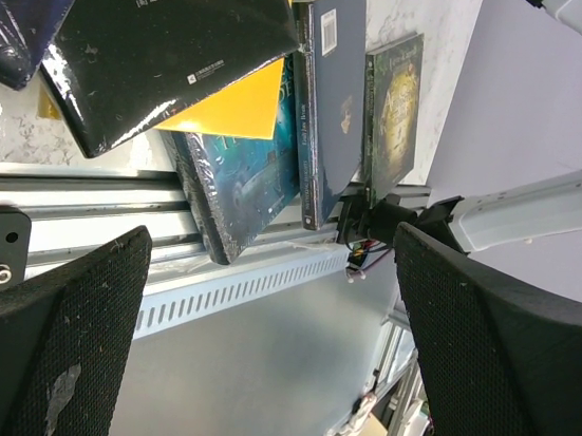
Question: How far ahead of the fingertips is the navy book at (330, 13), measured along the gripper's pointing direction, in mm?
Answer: In the gripper's forward direction, the gap from the tips to the navy book at (330, 13) measures 246 millimetres.

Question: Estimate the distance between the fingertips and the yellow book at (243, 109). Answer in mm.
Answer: From the fingertips, the distance to the yellow book at (243, 109) comes to 144 millimetres.

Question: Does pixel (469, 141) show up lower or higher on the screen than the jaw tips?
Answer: In the shot, pixel (469, 141) appears higher than the jaw tips.

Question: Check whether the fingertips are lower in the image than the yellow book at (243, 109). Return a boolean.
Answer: True.

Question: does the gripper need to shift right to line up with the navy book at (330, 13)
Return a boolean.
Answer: true

